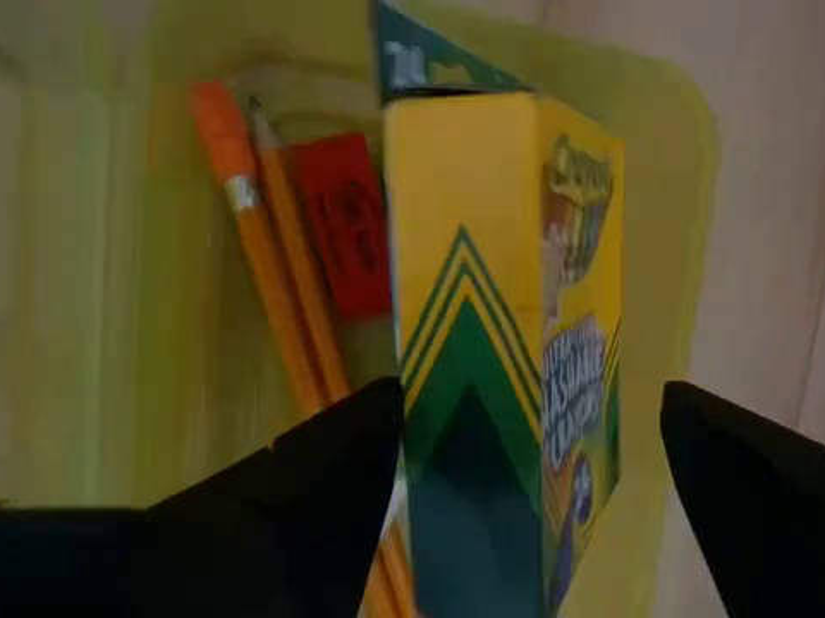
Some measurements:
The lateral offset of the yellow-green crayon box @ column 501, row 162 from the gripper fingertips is 0.01 m left.
